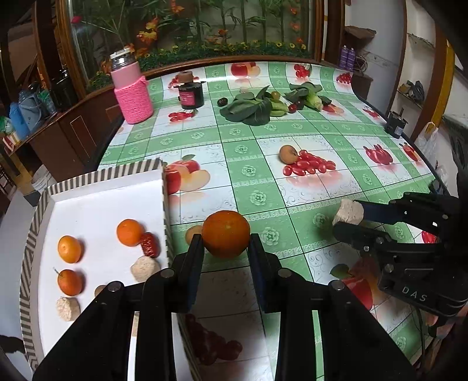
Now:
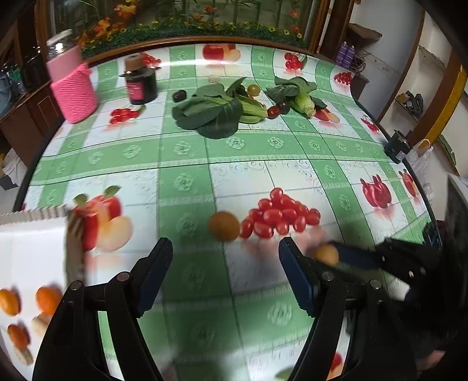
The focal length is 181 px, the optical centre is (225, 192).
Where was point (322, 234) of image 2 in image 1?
[339, 175]
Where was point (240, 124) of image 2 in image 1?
[271, 117]
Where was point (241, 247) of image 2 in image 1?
[286, 180]
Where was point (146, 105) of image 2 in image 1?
[197, 109]
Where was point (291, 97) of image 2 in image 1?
[303, 96]
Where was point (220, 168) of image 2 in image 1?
[263, 141]
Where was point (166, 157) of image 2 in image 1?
[225, 137]
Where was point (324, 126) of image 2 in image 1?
[331, 115]
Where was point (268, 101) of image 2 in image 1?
[287, 102]
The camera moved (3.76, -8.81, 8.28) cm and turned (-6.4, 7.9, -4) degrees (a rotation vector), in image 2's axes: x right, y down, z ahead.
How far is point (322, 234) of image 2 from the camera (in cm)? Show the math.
In image 1: (339, 175)
Lens distortion: too large to triangulate
Depth by eye ≈ 17.1 cm
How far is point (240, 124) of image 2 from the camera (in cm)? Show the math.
In image 1: (271, 117)
Lens distortion: too large to triangulate
Depth by eye ≈ 25.4 cm
